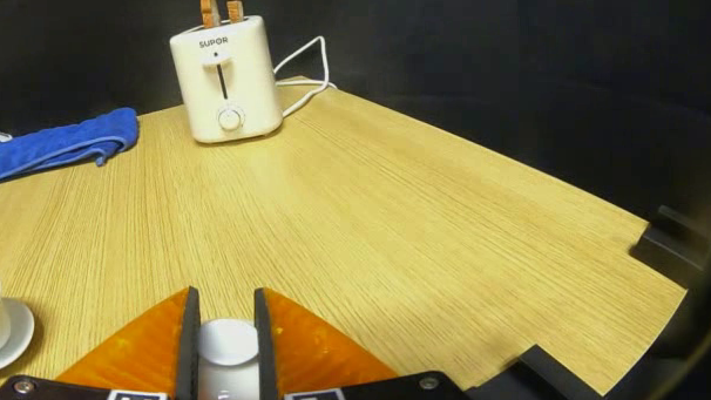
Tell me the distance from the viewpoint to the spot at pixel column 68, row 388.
6.3 cm
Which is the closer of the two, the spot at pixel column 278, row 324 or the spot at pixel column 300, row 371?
The spot at pixel column 300, row 371
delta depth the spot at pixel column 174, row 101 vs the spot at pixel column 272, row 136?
17.1 cm
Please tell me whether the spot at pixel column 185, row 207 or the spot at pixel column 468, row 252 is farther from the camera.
The spot at pixel column 185, row 207
